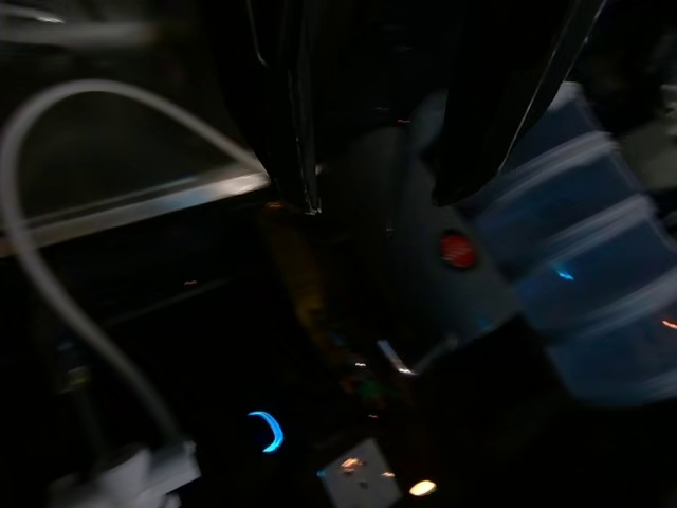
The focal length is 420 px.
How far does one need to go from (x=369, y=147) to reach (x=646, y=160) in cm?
63.1

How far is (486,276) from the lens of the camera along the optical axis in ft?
1.35

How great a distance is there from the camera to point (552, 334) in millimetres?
523

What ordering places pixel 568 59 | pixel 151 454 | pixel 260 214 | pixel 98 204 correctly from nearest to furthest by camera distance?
pixel 568 59
pixel 151 454
pixel 98 204
pixel 260 214

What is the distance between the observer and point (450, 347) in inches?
15.13

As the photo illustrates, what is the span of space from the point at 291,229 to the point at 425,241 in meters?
0.17

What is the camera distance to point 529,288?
1.801 ft

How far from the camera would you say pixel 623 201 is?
0.53 m

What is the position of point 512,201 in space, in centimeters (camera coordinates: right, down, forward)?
(22.8, -7.9, 54.0)

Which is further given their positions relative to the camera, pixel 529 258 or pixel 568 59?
pixel 529 258

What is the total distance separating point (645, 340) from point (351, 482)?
1.264 ft

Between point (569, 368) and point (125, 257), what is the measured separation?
53.9cm

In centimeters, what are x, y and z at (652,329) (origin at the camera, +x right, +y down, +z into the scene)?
(37.7, 8.0, 49.3)

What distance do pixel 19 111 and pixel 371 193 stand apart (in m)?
0.32

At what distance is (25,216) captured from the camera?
36.0cm

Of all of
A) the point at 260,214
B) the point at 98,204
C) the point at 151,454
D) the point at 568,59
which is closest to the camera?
the point at 568,59

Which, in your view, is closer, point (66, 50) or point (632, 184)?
point (66, 50)

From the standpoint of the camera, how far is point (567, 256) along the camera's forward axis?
1.715 feet

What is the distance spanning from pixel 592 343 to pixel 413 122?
35.0 cm

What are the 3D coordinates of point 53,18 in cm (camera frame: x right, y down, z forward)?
(-26.0, -22.4, 38.0)

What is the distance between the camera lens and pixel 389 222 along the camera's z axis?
1.359ft

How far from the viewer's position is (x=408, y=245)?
0.41m

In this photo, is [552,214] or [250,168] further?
[552,214]
